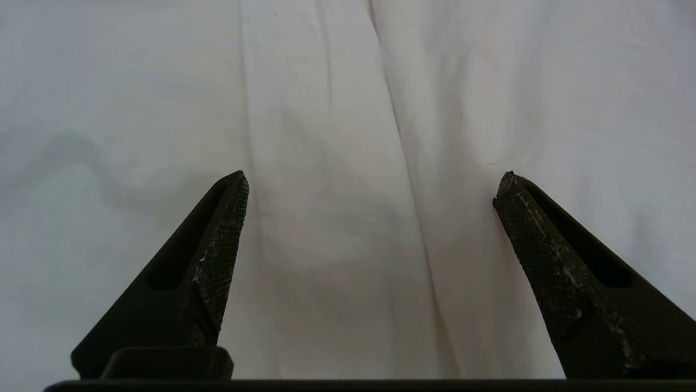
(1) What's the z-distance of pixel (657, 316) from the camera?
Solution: Pixel (657, 316) has a depth from the camera of 2.8 inches.
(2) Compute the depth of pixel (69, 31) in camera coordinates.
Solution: From the lens, pixel (69, 31) is about 6.3 inches away.
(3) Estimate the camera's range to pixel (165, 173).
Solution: The z-distance from the camera to pixel (165, 173) is 6.0 inches.
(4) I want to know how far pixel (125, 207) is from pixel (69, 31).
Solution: The distance separating pixel (125, 207) and pixel (69, 31) is roughly 3.4 inches.
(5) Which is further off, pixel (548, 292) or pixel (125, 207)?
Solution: Between pixel (548, 292) and pixel (125, 207), the more distant from the lens is pixel (125, 207).
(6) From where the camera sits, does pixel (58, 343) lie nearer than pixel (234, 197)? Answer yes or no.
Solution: no
